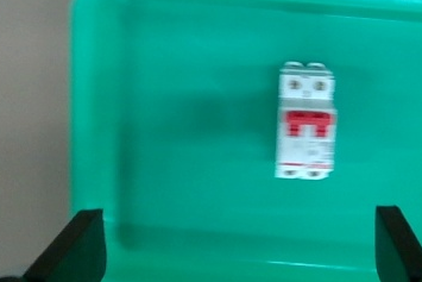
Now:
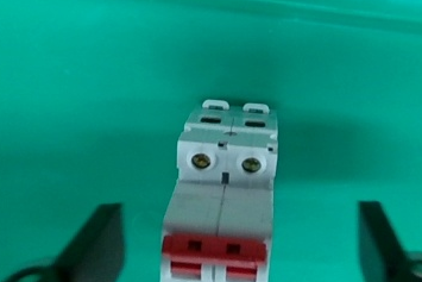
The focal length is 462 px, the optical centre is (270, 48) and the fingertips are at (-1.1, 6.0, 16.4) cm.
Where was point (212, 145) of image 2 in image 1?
[298, 76]
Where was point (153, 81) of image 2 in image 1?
[259, 51]
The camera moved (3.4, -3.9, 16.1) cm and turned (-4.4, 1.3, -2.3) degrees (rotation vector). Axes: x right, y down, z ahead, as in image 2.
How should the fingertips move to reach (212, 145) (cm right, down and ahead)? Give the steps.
Same point in image 1: (298, 76)
Lens distortion: small
With the camera's turn undone = (298, 76) rotated by (4.4, -1.3, 2.3) degrees = (287, 41)
Disparity in y = 41 - 145 = -104 px
Pixels from centre = 41 - 48 = -7 px
Depth = (focal length * move down - pixels from centre * move ahead) / disparity = (462 * (-3.9) - (-7) * 16.1) / (-104) = (-1801.8 - (-112.7)) / (-104) = -1689.1 / (-104) = 16.2 cm
Right of the camera = (x - centre x) * depth / focal length = (212 - 270) * 16.2 / 462 = -2.0 cm
Down from the camera = (y - centre y) * depth / focal length = (145 - 48) * 16.2 / 462 = 3.4 cm
Offset = (right, down, depth) - fingertips = (-2.0, 3.4, 16.2) - (-1.1, 6.0, 16.4) = (-0.9, -2.6, -0.2) cm
Would closing now pinch that exact spot? no
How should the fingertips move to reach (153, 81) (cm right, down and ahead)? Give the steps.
Same point in image 1: (259, 51)
Lens distortion: small
With the camera's turn undone = (259, 51) rotated by (4.4, -1.3, 2.3) degrees = (249, 15)
Disparity in x = 249 - 153 = 96 px
Pixels from centre = 249 - 270 = -21 px
Depth = (focal length * move right - pixels from centre * move ahead) / disparity = (462 * 3.4 - (-21) * 16.1) / 96 = (1570.8 - (-338.1)) / 96 = 1908.9 / 96 = 19.9 cm
Right of the camera = (x - centre x) * depth / focal length = (153 - 270) * 19.9 / 462 = -5.0 cm
Down from the camera = (y - centre y) * depth / focal length = (81 - 48) * 19.9 / 462 = 1.4 cm
Offset = (right, down, depth) - fingertips = (-5.0, 1.4, 19.9) - (-1.1, 6.0, 16.4) = (-3.9, -4.6, 3.5) cm
Would closing now pinch that exact spot? no
